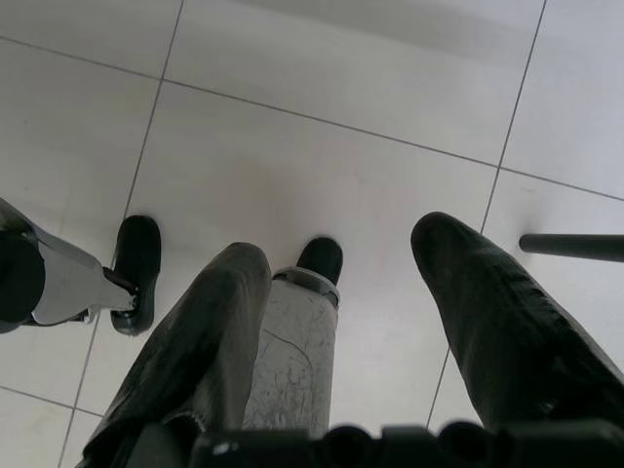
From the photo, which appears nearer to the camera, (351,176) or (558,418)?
(558,418)

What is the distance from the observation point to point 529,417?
0.217 feet

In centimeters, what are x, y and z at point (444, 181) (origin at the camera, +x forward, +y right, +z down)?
(61.8, 20.7, -7.4)

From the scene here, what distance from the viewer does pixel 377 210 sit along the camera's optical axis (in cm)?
61.6

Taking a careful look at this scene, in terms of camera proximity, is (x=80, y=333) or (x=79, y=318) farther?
(x=80, y=333)

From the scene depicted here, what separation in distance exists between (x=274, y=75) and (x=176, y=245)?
1.018 feet

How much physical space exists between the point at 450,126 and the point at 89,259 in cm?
53.7

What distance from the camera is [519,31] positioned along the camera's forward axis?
0.626 meters

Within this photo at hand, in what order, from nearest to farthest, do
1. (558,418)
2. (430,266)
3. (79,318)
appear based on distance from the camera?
(558,418)
(430,266)
(79,318)

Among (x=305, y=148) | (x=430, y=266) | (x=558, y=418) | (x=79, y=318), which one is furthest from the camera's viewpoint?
(x=305, y=148)

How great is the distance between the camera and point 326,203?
0.617m

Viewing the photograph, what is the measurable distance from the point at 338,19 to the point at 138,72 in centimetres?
33.2

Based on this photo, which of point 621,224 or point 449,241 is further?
point 621,224

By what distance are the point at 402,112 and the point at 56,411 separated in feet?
2.393

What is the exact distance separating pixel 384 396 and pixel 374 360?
5.8 cm

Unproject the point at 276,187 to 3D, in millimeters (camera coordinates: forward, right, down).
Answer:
(619, -56, -65)

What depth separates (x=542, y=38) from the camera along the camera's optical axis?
623 millimetres

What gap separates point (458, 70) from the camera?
624mm

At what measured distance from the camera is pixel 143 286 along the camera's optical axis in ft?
1.923

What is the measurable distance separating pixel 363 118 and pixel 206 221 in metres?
0.296

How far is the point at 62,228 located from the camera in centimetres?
62.0

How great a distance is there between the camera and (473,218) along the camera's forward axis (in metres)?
0.615

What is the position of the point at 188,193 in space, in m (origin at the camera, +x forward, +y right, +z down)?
(0.623, -0.195, -0.056)
